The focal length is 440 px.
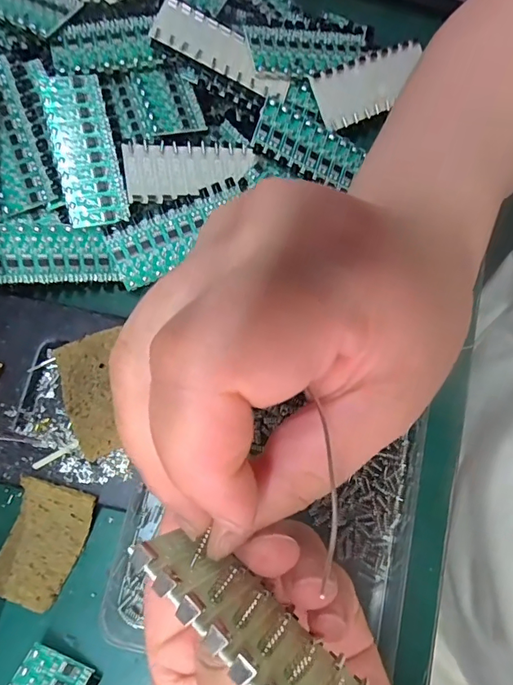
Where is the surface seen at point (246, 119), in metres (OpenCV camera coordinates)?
(-0.007, -0.128, 0.273)

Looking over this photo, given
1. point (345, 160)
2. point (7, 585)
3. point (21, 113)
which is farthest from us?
point (345, 160)

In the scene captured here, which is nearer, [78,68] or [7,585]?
[7,585]

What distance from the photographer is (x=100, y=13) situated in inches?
10.49

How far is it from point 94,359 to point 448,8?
31.6 centimetres

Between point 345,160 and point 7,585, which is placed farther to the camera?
point 345,160

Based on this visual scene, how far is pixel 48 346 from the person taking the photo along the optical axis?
24.1 centimetres

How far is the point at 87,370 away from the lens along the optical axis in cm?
23.1

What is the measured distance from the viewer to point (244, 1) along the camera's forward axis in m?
0.308

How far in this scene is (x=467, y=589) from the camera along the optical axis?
229mm

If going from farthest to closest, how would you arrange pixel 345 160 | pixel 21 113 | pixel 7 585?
pixel 345 160 > pixel 21 113 > pixel 7 585

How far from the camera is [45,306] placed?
24.7 centimetres

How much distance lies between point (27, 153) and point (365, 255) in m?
0.225

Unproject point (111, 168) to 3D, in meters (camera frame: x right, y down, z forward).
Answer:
(-0.078, -0.091, 0.247)

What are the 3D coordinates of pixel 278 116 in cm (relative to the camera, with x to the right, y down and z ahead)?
(1.2, -12.4, 26.2)

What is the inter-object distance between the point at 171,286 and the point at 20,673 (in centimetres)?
21.5

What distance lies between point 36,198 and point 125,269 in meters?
0.056

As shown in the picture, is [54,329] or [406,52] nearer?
[54,329]

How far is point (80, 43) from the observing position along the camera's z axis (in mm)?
256

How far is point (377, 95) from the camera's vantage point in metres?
0.287

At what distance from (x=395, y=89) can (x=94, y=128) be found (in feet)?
0.589

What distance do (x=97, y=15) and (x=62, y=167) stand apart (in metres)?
0.094

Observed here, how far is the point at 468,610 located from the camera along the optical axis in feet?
0.739
